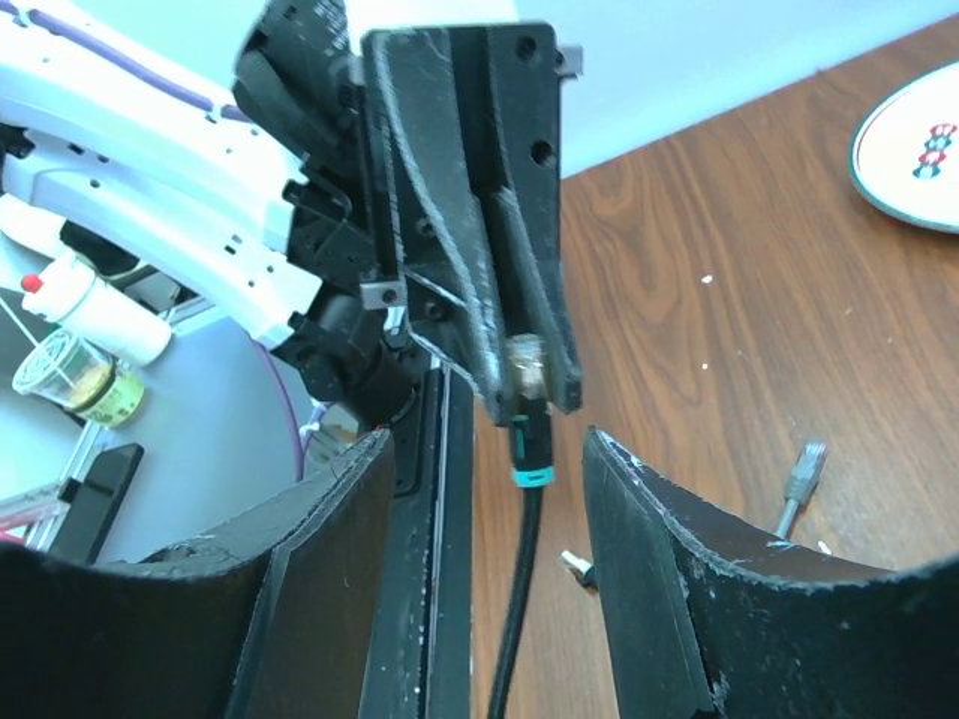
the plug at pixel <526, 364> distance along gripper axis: 2 cm.
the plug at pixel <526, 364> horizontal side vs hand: Right.
